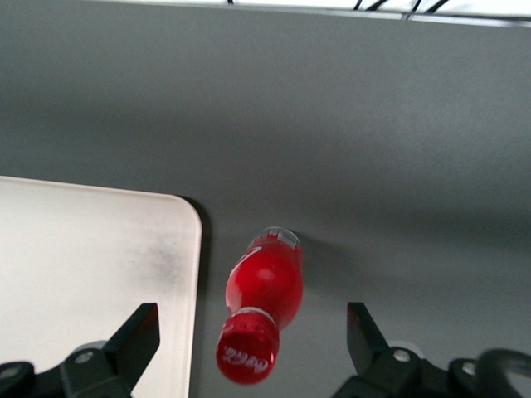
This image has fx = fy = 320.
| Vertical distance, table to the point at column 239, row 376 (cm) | 18.4 |
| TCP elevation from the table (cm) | 16.6 |
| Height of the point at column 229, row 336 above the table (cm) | 18.2 |
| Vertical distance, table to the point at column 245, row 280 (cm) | 13.4 |
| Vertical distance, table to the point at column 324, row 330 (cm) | 0.0 |
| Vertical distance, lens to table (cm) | 31.5 |
